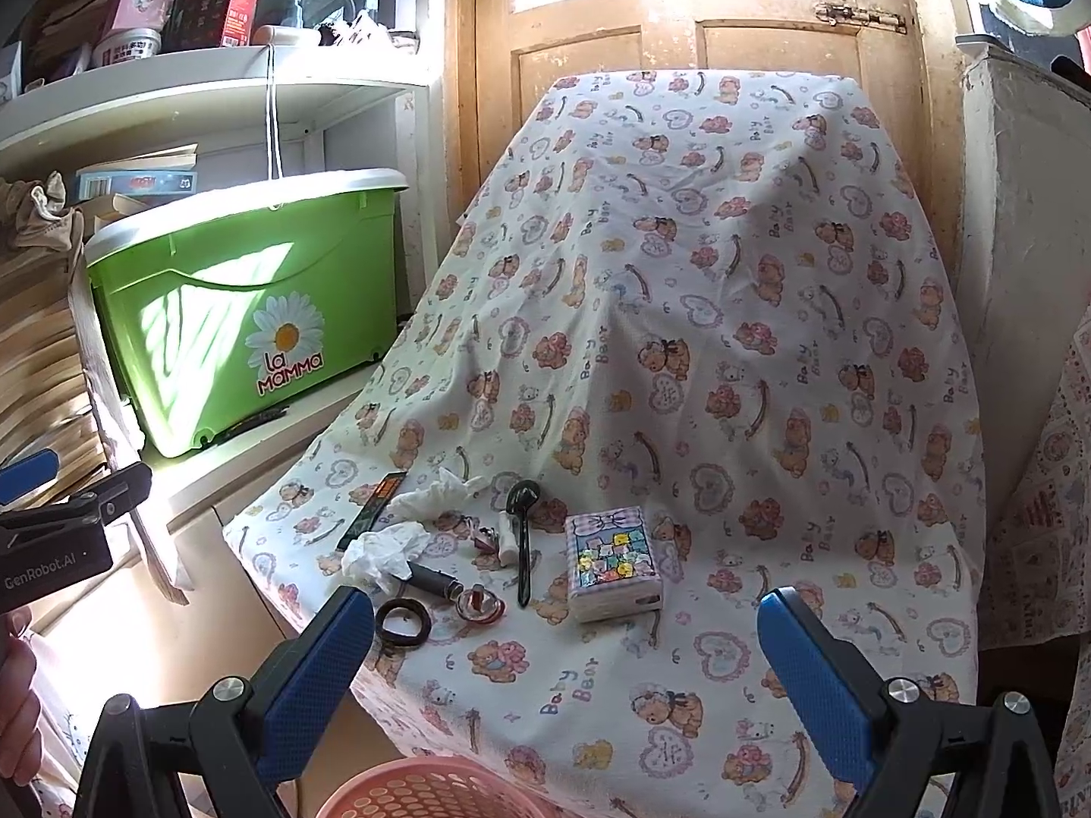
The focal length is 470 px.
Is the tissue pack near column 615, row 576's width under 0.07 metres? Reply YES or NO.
YES.
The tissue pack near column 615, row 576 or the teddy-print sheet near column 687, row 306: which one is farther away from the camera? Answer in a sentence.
Between the tissue pack near column 615, row 576 and the teddy-print sheet near column 687, row 306, the object deeper in the scene is the teddy-print sheet.
